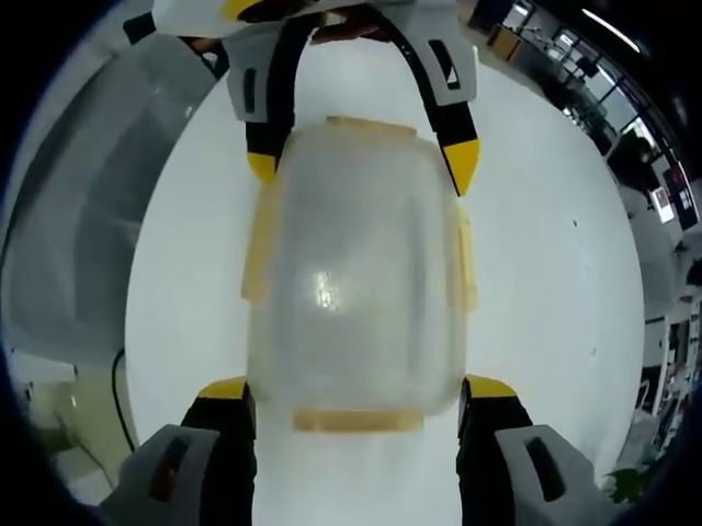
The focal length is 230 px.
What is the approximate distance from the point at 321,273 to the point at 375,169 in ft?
0.28

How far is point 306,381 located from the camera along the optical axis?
0.12 m

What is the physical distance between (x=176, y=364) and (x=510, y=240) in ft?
1.14

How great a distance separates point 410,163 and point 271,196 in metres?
0.10

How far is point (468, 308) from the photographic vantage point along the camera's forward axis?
18.5 centimetres

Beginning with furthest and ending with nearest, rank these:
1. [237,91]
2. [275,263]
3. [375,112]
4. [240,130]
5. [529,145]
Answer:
[529,145] > [375,112] > [240,130] > [275,263] > [237,91]

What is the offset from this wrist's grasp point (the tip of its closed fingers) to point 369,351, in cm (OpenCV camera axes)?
(-0.3, -0.9, -0.2)

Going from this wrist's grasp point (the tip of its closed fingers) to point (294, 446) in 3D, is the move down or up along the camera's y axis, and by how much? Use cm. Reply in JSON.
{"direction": "down", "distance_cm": 8.8}

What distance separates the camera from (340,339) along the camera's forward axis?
128 mm

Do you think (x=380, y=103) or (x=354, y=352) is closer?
(x=354, y=352)

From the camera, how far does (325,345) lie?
0.414 ft

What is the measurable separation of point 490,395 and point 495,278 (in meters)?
0.15

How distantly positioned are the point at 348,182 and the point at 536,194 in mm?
279

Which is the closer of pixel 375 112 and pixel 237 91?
pixel 237 91

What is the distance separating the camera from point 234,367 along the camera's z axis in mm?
152

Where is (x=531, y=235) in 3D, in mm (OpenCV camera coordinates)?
(214, -41, 218)

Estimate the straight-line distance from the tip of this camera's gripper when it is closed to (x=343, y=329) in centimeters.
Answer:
2.7

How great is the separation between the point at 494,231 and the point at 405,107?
0.19 metres

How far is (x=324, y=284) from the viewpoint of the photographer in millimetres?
137

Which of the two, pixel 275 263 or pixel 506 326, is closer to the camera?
pixel 275 263

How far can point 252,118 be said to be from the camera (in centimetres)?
10.1

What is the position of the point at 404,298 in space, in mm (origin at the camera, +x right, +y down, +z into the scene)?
(30, 18, 137)

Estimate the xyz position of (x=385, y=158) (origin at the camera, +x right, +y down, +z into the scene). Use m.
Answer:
(0.024, -0.083, 0.160)

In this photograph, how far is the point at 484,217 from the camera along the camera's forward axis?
8.35 inches

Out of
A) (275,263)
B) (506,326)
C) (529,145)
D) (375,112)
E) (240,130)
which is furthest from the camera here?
(529,145)

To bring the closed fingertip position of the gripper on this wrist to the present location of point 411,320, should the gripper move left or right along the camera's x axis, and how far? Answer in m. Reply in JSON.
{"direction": "right", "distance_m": 0.023}

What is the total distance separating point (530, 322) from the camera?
0.19 m
